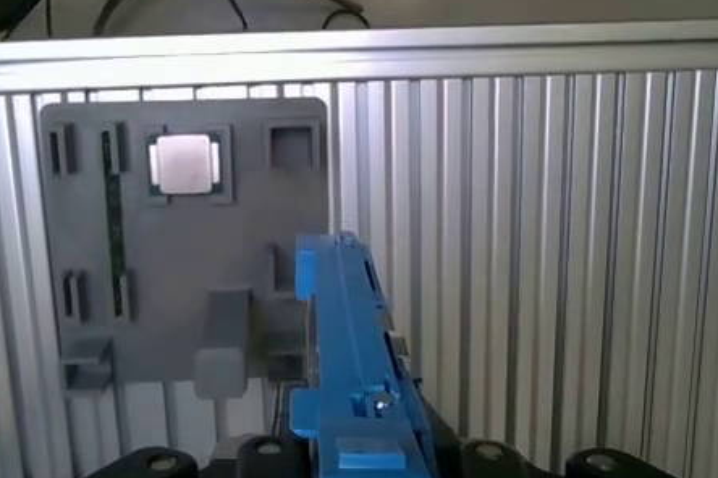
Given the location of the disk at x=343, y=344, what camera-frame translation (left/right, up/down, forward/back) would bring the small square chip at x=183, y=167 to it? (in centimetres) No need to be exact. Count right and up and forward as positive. [9, -6, -30]
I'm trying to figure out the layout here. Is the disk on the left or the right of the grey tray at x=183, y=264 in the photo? right
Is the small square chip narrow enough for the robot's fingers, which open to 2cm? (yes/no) No
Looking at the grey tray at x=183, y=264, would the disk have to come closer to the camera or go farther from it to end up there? farther
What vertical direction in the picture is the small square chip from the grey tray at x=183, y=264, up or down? up
